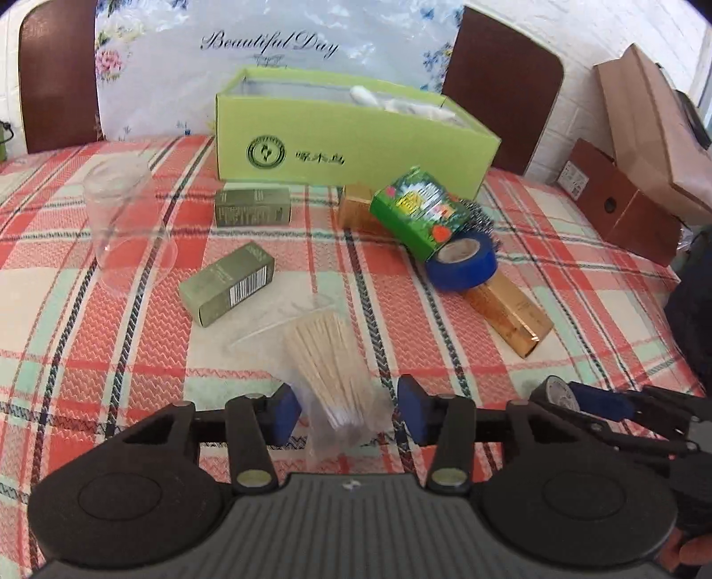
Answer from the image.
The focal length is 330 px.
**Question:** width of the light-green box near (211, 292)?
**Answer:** roughly 2.9cm

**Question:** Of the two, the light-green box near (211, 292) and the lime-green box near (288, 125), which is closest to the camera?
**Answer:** The light-green box is closest.

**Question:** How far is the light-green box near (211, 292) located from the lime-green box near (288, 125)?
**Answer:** Looks like 17.1cm.

